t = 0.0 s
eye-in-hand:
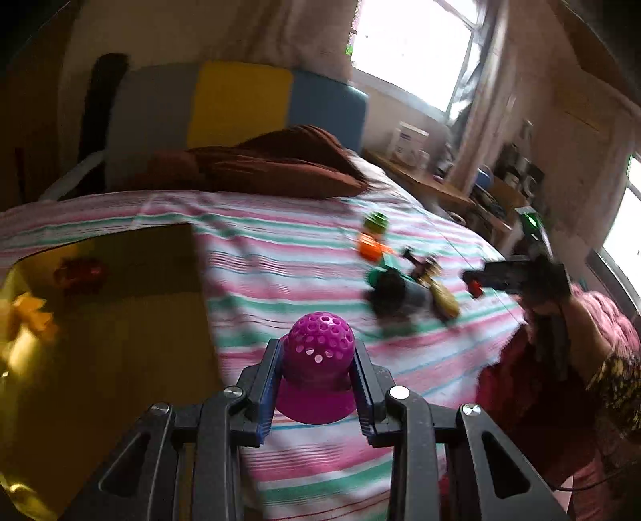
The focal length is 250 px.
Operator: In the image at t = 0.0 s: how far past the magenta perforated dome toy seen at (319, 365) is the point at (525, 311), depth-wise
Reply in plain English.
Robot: Estimated 14.7 centimetres.
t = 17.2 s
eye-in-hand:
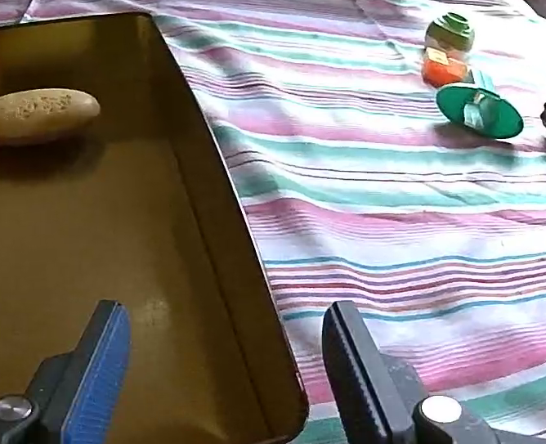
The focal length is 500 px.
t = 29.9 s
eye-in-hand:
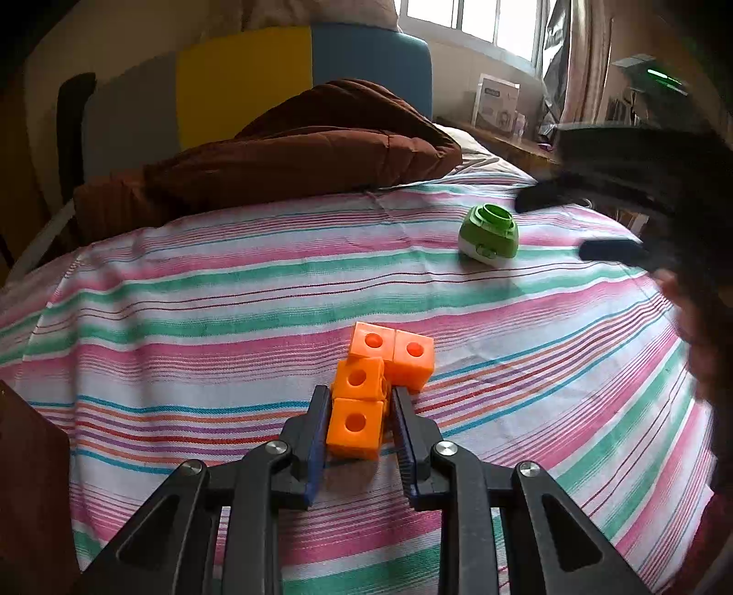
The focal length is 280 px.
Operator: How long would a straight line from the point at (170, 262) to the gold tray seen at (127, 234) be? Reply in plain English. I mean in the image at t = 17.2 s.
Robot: It's about 2.7 centimetres.
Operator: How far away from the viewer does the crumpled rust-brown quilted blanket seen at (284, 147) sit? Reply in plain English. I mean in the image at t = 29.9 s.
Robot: It's about 23.1 centimetres away.
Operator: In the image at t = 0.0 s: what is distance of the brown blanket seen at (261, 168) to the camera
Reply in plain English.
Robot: Estimated at 44.6 centimetres.
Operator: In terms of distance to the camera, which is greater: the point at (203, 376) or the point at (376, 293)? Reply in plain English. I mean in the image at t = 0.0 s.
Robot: The point at (376, 293) is deeper.
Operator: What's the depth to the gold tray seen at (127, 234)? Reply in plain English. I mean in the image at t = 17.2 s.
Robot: The gold tray seen at (127, 234) sits about 23.3 centimetres away.
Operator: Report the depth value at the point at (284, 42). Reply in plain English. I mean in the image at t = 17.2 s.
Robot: 42.3 centimetres.
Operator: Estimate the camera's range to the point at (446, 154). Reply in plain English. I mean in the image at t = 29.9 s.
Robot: 25.7 centimetres, roughly.
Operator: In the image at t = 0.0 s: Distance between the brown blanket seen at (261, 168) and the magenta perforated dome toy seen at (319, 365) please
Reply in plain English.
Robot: They're about 44.8 centimetres apart.
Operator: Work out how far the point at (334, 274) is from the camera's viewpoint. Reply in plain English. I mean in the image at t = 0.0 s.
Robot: Close to 33.3 centimetres.
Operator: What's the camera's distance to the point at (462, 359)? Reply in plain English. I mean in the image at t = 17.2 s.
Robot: Depth: 20.8 centimetres.
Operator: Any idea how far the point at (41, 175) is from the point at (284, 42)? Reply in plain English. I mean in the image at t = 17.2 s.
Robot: 25.7 centimetres or so.
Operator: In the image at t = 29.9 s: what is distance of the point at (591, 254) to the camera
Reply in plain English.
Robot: Depth: 16.0 centimetres.
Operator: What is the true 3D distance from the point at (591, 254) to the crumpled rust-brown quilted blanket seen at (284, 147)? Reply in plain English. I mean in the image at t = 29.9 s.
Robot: Best guess: 28.8 centimetres.
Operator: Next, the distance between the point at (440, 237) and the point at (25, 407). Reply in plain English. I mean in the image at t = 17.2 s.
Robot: They're about 23.5 centimetres apart.
